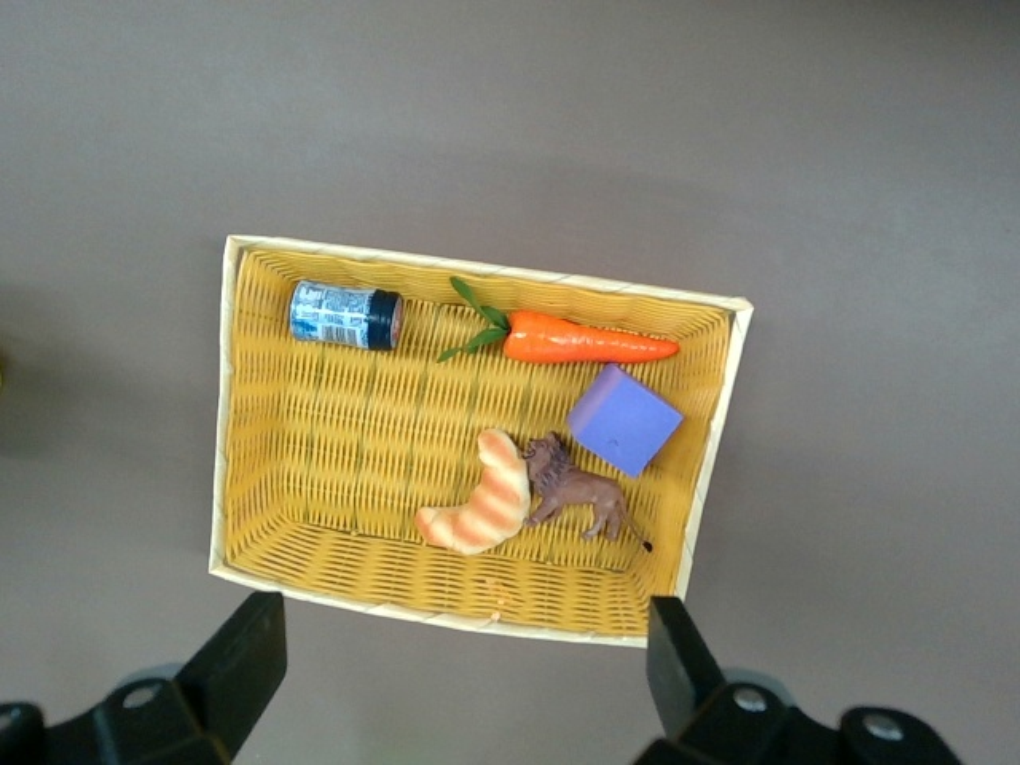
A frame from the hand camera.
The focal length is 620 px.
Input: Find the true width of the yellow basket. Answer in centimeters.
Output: 38.1 centimeters
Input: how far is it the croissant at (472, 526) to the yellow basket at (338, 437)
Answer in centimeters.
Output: 14.1 centimeters
